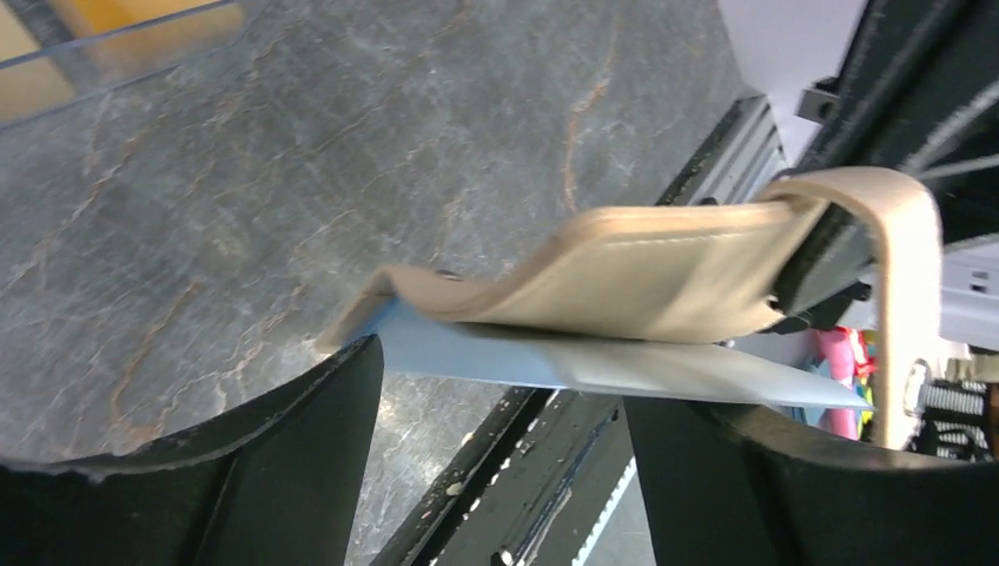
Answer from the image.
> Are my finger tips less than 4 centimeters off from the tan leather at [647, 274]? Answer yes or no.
No.
